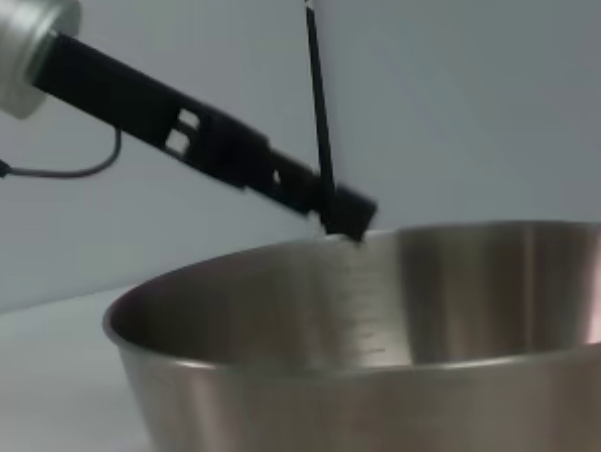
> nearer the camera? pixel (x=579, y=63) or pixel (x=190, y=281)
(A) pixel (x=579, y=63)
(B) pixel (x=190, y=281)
(B) pixel (x=190, y=281)
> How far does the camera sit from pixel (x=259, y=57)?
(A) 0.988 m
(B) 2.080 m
(A) 0.988 m
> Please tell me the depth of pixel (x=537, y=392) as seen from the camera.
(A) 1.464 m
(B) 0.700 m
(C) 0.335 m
(C) 0.335 m
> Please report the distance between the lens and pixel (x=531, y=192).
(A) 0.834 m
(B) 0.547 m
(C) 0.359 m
(A) 0.834 m
